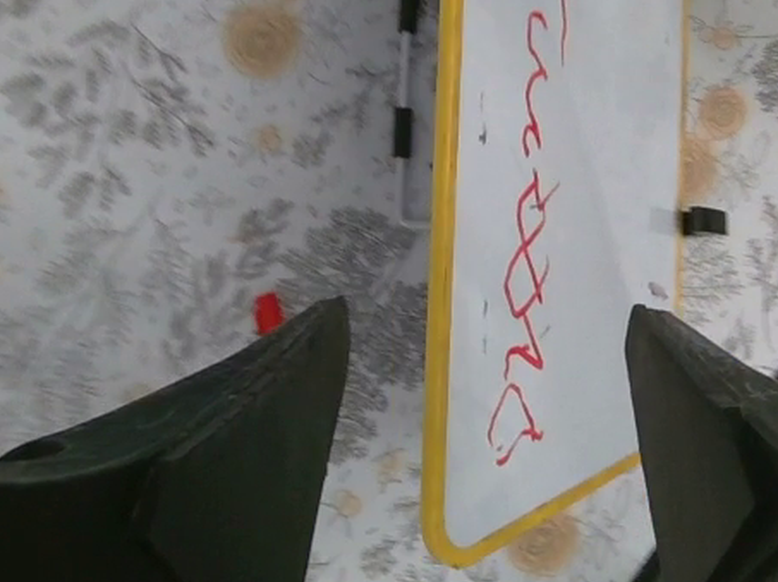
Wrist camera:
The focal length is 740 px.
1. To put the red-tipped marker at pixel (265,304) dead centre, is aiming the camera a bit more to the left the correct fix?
yes
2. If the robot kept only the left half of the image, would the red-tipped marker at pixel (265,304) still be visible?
yes
